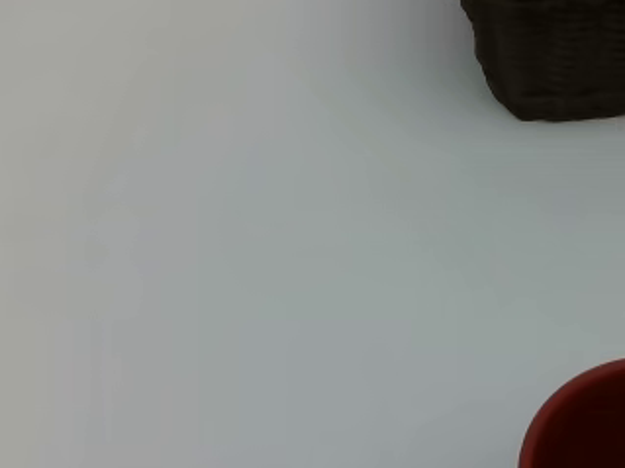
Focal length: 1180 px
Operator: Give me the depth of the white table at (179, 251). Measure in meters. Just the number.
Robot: 0.517
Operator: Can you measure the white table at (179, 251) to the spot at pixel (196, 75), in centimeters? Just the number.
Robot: 11.7
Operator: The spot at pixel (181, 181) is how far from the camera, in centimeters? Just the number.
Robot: 54.6
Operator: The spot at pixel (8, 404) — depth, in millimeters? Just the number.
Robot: 469
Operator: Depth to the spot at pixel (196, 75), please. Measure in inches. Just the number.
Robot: 23.5
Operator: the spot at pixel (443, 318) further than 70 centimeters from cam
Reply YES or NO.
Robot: NO.
